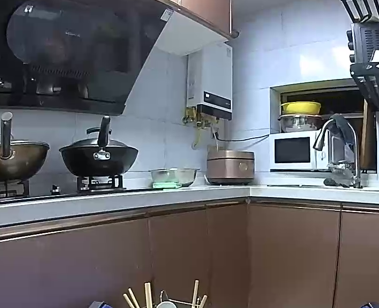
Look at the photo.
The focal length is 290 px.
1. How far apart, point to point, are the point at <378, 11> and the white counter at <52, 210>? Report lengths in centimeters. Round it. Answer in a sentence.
A string stretched from the point at <378, 11> to the white counter at <52, 210> would measure 157 cm.
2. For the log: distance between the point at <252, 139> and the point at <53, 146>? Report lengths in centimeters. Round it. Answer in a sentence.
Taking depth into account, the point at <252, 139> and the point at <53, 146> are 133 cm apart.
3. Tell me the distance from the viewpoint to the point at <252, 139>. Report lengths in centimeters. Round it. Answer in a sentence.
The z-distance from the camera to the point at <252, 139> is 204 cm.
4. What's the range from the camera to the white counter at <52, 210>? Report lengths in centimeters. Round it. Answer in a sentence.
The white counter at <52, 210> has a depth from the camera of 69 cm.
